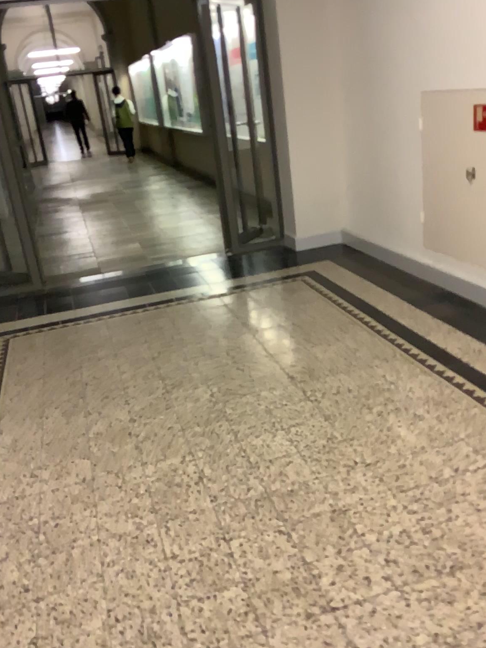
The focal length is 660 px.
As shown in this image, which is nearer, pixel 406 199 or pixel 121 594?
pixel 121 594

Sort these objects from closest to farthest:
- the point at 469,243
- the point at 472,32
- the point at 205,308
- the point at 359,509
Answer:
the point at 359,509
the point at 472,32
the point at 469,243
the point at 205,308

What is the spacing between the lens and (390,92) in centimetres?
442

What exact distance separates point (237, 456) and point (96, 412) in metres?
0.87

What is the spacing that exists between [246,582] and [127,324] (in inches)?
102

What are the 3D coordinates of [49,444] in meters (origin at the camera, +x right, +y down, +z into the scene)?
(-0.86, 0.53, 2.93)

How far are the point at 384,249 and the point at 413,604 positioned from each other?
3467mm

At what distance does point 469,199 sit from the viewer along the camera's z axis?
3796mm

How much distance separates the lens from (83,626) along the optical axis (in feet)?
6.22

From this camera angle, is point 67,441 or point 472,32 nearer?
point 67,441

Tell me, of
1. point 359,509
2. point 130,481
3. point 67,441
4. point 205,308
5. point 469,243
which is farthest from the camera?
point 205,308

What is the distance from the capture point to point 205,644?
1.77 m

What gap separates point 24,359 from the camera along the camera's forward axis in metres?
3.96

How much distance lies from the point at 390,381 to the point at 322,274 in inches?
77.0

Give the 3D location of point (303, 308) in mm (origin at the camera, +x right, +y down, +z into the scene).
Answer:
(390, -96, 4243)

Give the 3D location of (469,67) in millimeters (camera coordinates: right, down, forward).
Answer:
(1234, -1397, 3542)

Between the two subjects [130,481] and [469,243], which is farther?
[469,243]

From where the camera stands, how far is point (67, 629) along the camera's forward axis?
6.21 ft

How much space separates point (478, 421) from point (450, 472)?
15.2 inches

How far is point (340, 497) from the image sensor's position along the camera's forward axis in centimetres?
230

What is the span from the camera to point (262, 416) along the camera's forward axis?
294cm

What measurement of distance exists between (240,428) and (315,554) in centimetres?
88

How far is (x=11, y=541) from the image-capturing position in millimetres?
2311
